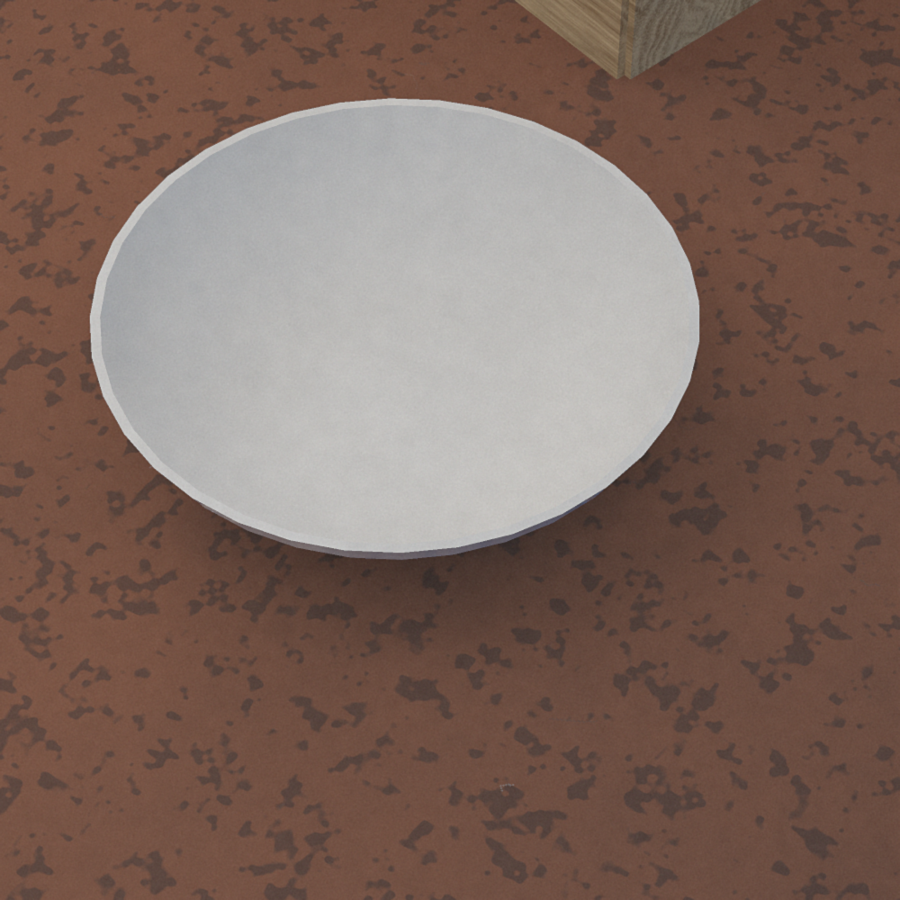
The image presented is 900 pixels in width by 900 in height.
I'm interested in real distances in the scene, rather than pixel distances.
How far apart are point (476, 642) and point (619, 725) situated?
0.050 m

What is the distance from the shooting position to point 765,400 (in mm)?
845

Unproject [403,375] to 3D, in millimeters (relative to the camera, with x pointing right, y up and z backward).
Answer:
(-14, 23, -846)

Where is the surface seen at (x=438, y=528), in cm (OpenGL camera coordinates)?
(-0.3, -2.3, -80.1)

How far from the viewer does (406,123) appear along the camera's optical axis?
870 mm

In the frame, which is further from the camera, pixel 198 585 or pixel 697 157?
pixel 697 157

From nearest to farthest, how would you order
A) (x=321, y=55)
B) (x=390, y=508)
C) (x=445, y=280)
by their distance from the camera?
(x=390, y=508) < (x=445, y=280) < (x=321, y=55)

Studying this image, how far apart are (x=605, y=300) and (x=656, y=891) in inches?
7.90

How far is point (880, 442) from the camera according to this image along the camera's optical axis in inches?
32.83

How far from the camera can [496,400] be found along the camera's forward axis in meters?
0.839

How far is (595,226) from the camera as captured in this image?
33.64 inches

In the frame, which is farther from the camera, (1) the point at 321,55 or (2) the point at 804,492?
(1) the point at 321,55

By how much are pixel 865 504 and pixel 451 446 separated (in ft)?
0.413

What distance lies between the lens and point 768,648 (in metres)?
0.785

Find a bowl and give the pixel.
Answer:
(394, 328)

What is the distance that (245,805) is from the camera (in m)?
0.752

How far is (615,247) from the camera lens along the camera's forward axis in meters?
0.849

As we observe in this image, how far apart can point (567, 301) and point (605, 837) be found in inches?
7.40
